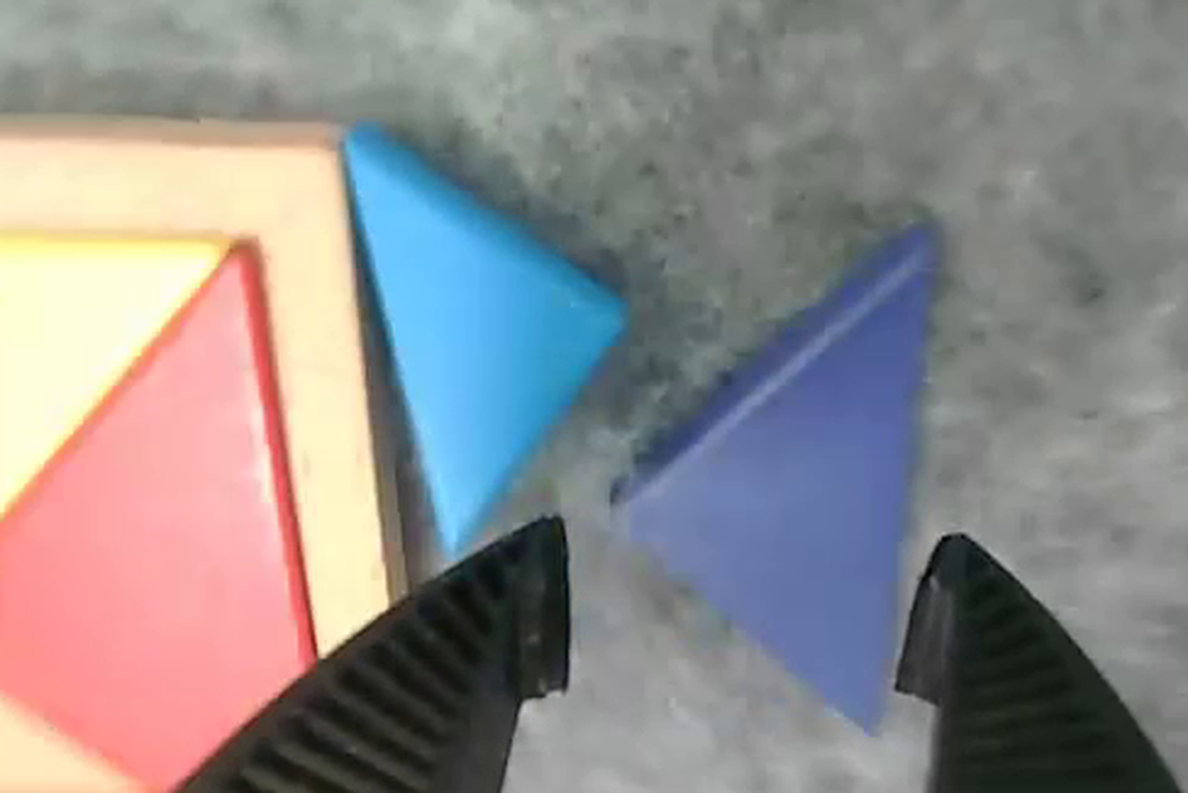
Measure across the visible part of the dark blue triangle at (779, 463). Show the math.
Physical size ~ 2.9 cm
Edges: (657, 450), (909, 478)
Size in the image = sqrt((909 - 657)**2 + (478 - 450)**2) = 254 px
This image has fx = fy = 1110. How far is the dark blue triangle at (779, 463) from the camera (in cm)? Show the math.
Distance = focal length * physical size / size in the image = 1110 * 2.9 / 254 = 12.7 cm
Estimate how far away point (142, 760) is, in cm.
14.8
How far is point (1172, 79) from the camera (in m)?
0.113
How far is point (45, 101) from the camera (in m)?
0.122
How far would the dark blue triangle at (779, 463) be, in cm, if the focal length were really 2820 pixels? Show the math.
Distance = focal length * physical size / size in the image = 2820 * 2.9 / 254 = 32.2 cm
